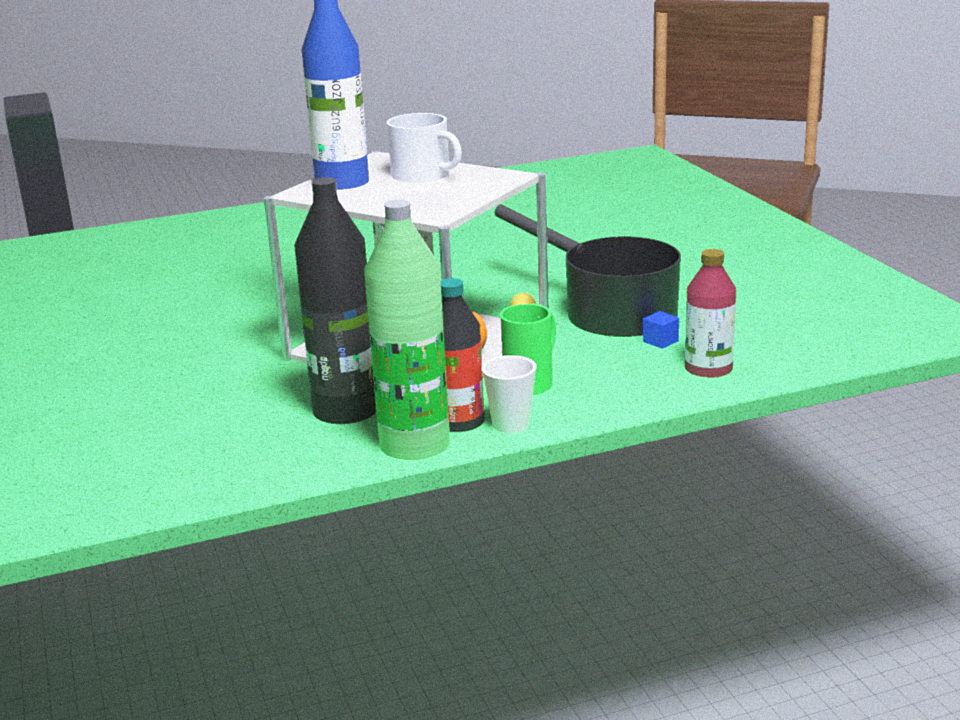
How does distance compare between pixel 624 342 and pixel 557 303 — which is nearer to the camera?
pixel 624 342

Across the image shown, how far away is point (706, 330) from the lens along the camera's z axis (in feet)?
5.578

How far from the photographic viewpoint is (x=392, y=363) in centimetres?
150.8

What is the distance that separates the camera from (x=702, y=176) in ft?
8.355

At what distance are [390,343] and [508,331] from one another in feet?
0.747

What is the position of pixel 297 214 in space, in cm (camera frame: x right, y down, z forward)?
(-34.7, -27.6, 243.9)

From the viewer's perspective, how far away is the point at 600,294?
1.842 metres

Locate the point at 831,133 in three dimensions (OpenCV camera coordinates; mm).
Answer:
(1205, -777, 4403)

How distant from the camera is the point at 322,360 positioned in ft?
5.308

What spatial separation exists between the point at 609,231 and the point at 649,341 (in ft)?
1.601

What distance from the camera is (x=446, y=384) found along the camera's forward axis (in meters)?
1.564

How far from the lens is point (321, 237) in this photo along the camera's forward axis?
5.102 feet

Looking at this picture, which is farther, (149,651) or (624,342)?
(149,651)

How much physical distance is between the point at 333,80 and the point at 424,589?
1075 mm

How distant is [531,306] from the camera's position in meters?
1.717

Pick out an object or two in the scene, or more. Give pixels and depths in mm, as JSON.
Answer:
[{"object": "mug", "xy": [530, 339], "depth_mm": 1670}]

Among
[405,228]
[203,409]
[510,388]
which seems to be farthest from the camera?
[203,409]

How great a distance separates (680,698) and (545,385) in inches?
27.35
